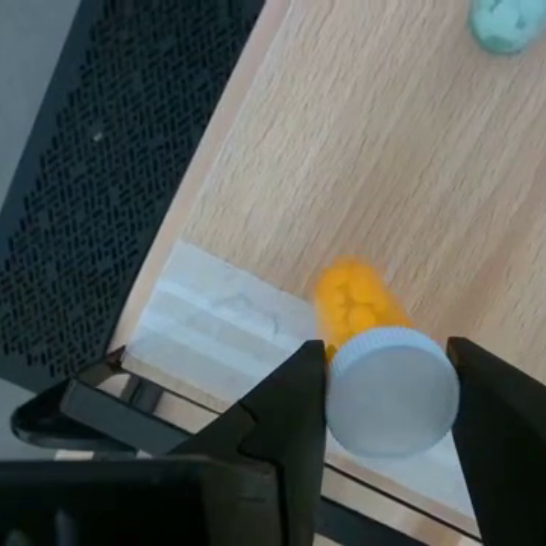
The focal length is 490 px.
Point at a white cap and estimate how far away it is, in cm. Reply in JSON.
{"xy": [392, 384], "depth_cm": 9.1}
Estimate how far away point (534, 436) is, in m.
0.07
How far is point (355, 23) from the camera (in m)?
0.15
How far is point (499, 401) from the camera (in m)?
0.08
